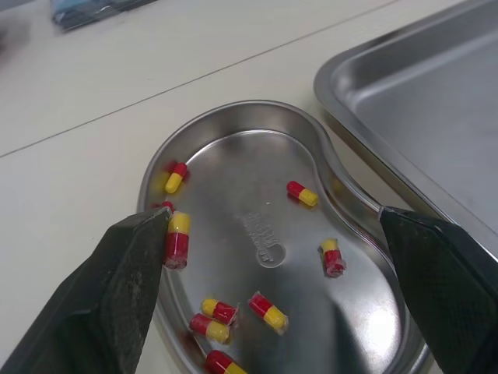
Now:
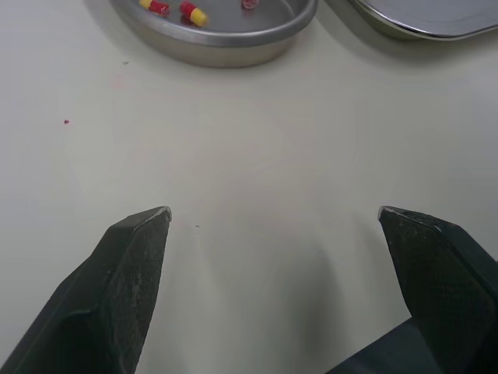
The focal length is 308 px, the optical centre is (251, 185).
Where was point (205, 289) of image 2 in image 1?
out of view
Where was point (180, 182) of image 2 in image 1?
out of view
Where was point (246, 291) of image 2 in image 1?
out of view
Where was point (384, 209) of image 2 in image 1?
on the gripper
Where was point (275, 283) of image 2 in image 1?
out of view
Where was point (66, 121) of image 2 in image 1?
out of view
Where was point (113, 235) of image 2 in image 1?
on the gripper
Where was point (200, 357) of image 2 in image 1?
out of view
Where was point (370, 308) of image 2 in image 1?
out of view
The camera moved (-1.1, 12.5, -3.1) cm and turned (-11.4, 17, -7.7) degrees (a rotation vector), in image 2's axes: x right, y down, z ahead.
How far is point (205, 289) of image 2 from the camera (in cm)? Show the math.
Same point in image 1: out of view, so can't triangulate
Depth ≈ 10.7 cm
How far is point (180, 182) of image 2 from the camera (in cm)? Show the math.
Same point in image 1: out of view, so can't triangulate
Depth ≈ 12.3 cm
